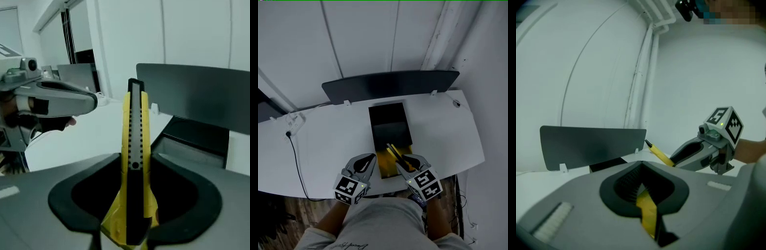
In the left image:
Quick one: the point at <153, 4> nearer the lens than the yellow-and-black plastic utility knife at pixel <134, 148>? no
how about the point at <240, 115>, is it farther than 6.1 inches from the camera yes
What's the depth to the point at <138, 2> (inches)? Somewhere near 16.2 inches.
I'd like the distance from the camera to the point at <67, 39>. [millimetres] Around 1251 millimetres.
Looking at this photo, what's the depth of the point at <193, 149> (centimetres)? Somewhere near 32.1 centimetres.
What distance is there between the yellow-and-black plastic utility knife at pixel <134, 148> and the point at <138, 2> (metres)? About 0.704 metres, straight-line.
